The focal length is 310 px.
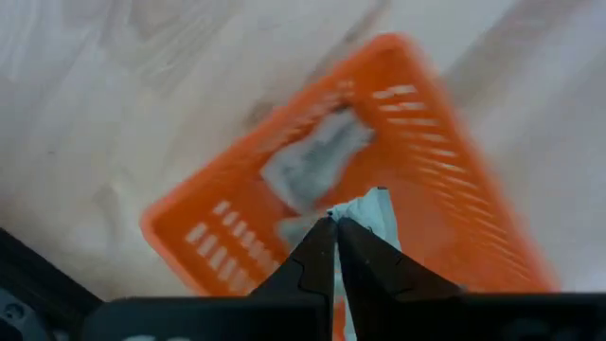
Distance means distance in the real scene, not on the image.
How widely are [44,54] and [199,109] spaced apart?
8.1 cm

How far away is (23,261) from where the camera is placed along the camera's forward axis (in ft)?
0.565

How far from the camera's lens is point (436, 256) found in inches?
6.53

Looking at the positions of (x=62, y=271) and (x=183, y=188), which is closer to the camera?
(x=183, y=188)

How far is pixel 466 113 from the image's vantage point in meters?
0.148

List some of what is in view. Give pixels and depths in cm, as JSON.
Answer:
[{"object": "basket", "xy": [236, 232], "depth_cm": 15.4}, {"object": "sachet", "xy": [316, 166], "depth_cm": 15.5}]

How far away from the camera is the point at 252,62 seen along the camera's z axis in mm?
147

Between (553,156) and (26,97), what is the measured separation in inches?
10.59

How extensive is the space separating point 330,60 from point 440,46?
0.051 m

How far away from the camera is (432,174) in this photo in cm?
14.8

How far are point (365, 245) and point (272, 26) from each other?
11.1 cm

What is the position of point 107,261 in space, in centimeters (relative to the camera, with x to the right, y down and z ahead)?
(-11.6, 5.2, 17.8)

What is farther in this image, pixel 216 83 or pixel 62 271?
pixel 62 271

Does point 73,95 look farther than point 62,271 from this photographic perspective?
No

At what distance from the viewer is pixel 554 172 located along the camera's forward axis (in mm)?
153

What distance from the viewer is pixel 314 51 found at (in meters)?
0.144

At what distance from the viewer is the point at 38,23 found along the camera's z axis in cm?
14.7

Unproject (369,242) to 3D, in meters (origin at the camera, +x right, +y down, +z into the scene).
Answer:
(0.018, 0.019, 0.084)
